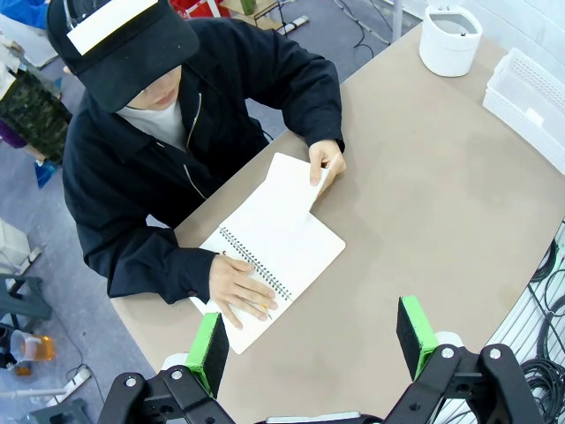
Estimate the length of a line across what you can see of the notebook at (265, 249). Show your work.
Physical size: about 21.0 cm
Edges: (227, 218), (309, 285)
Size in the image = sqrt((309 - 227)^2 + (285 - 218)^2) = 106 px
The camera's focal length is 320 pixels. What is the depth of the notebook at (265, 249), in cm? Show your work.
Depth = focal length * physical size / size in the image = 320 * 21.0 / 106 = 63.4 cm
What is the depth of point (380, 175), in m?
0.613
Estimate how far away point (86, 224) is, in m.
0.542
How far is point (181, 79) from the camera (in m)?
0.531
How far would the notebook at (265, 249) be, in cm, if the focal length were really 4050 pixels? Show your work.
Depth = focal length * physical size / size in the image = 4050 * 21.0 / 106 = 802.4 cm
